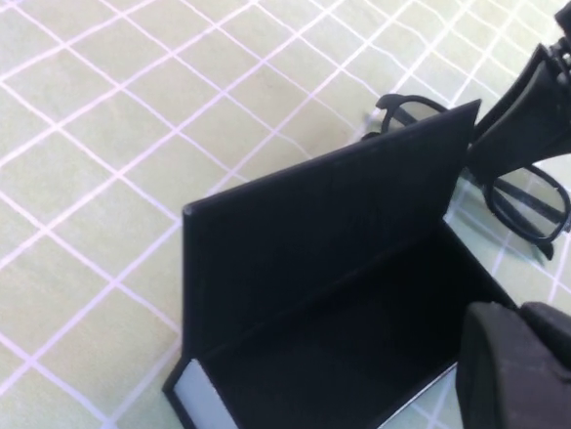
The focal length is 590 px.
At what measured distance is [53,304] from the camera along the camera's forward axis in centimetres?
24.7

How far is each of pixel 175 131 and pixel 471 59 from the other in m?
0.28

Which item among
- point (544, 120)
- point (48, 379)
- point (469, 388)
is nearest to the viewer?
point (469, 388)

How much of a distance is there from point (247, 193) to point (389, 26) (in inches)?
12.22

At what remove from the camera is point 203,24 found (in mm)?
373

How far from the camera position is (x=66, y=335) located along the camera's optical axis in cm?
24.1

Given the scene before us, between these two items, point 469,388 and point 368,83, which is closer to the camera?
point 469,388

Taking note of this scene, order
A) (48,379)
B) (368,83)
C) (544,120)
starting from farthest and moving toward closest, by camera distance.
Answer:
(368,83) → (544,120) → (48,379)

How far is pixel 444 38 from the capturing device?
0.48 meters

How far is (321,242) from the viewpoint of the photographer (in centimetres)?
25.2

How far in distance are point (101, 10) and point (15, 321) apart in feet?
0.65

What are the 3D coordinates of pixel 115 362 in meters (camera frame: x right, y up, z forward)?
(-0.069, -0.060, 0.242)

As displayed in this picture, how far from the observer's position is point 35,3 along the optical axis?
0.33m

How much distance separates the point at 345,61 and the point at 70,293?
24.9 centimetres

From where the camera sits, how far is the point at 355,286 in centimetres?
29.3

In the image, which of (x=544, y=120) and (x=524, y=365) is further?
(x=544, y=120)

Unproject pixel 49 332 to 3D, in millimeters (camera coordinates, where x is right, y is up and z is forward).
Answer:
(-96, -48, 240)

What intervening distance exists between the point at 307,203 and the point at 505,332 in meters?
0.14

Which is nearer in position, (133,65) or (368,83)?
(133,65)

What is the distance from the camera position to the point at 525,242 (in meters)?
0.37

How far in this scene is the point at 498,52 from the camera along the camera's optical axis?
1.660ft

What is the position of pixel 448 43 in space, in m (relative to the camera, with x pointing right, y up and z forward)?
(0.132, 0.138, 0.482)

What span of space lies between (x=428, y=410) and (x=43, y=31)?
28.0cm
